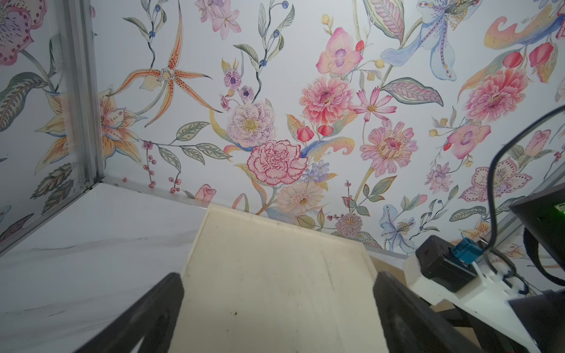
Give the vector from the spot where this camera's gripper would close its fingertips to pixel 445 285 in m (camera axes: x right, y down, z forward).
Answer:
(0.153, 0.048, 0.088)

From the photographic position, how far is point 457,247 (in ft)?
0.636

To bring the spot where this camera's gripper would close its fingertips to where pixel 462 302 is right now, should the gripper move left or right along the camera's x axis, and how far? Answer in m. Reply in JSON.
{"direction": "right", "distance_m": 0.167}

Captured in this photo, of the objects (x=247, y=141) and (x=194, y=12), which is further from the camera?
(x=247, y=141)

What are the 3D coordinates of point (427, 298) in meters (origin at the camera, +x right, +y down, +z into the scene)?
(0.138, 0.111, 0.185)

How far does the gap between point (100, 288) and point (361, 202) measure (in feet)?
2.015

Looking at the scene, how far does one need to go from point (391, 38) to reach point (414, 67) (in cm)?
8.2

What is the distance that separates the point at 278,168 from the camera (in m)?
0.540

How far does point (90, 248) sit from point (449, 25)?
2.642ft

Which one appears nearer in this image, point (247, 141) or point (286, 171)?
point (247, 141)

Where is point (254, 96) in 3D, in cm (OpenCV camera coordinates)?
(-5.7, -16.4, 45.6)

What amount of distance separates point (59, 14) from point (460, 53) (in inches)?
31.03

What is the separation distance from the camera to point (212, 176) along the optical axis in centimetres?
53.9

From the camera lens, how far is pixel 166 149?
0.501 meters

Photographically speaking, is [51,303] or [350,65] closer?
[51,303]

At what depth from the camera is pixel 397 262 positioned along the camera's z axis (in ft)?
2.028

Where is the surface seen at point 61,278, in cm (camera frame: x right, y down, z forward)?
(-33.7, 15.4, 30.5)

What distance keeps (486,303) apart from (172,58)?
1.904 ft

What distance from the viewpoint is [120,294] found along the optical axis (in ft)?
1.029

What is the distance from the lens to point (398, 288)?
81 mm

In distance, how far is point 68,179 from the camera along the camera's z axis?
45.9 cm

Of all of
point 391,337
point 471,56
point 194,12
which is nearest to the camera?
point 391,337

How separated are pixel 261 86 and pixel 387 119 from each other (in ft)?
1.045

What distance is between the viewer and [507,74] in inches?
17.77

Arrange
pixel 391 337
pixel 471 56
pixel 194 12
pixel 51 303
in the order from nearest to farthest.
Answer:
pixel 391 337 < pixel 51 303 < pixel 194 12 < pixel 471 56

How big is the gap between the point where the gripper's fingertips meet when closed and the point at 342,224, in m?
0.588

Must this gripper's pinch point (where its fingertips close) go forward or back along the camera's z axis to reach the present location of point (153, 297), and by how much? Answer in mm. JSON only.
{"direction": "back", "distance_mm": 20}
